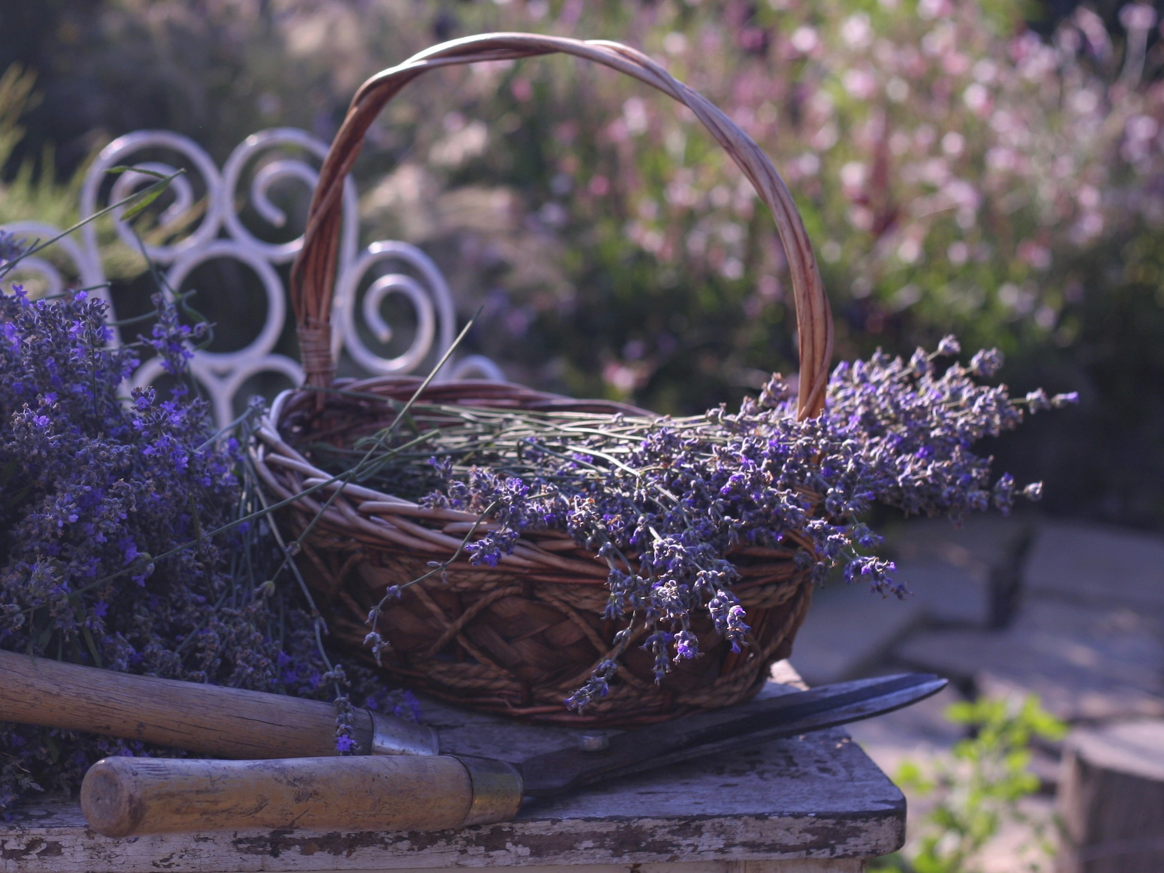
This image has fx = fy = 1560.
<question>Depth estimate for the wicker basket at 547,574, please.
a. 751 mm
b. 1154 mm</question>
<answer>a. 751 mm</answer>
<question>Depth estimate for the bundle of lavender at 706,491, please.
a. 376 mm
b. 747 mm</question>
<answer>b. 747 mm</answer>
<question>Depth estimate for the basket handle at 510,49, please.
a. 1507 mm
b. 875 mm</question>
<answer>b. 875 mm</answer>
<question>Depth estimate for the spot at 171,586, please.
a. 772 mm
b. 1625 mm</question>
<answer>a. 772 mm</answer>
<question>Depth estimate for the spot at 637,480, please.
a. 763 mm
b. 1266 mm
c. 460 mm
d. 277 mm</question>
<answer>a. 763 mm</answer>
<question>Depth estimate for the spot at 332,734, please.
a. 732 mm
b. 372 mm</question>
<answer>a. 732 mm</answer>
